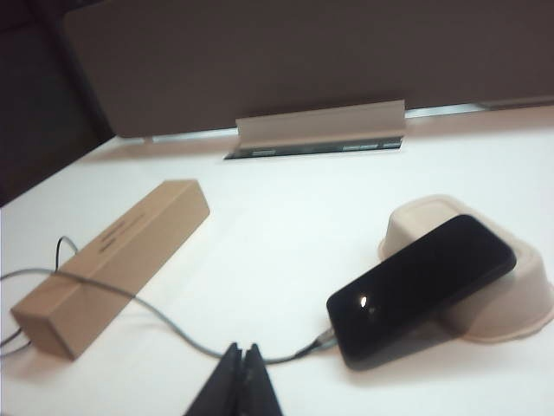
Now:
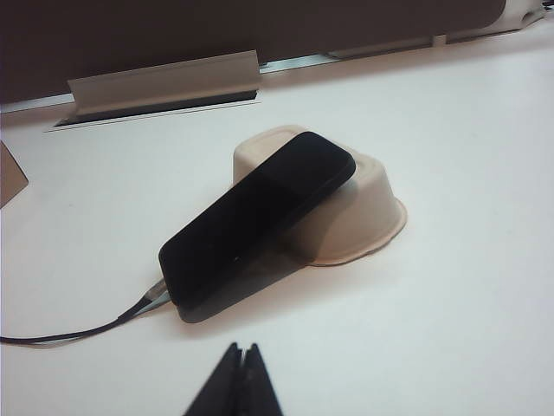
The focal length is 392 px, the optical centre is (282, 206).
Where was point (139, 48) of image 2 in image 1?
[298, 95]
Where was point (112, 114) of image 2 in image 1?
[270, 151]
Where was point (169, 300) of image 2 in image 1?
[335, 346]
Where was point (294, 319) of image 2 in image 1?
[446, 387]
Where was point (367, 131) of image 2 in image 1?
[520, 199]
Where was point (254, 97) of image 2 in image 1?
[399, 146]
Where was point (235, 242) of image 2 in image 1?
[397, 310]
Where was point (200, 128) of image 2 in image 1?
[349, 175]
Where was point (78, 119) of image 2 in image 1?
[241, 153]
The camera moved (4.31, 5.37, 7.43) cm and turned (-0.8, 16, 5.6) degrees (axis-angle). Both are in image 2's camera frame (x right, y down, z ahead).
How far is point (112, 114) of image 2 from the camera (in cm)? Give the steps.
Same point in image 1: (270, 151)
Lens distortion: small
Corrected for the turn = (270, 151) rotated by (0.8, -16, -5.6) degrees = (150, 149)
Shift in x = 150 - 112 = 38 px
Pixels from centre = 150 - 282 = -132 px
Depth = (focal length * move right - pixels from centre * move ahead) / shift = (392 * 4.31 - (-132) * 7.43) / 38 = (1689.52 - (-980.76)) / 38 = 2670.28 / 38 = 70.3 cm
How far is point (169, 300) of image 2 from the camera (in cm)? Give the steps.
Same point in image 1: (335, 346)
Lens distortion: small
Corrected for the turn = (335, 346) rotated by (0.8, -16, -5.6) degrees = (238, 339)
Shift in x = 238 - 169 = 69 px
Pixels from centre = 238 - 282 = -44 px
Depth = (focal length * move right - pixels from centre * move ahead) / shift = (392 * 4.31 - (-44) * 7.43) / 69 = (1689.52 - (-326.92)) / 69 = 2016.44 / 69 = 29.2 cm
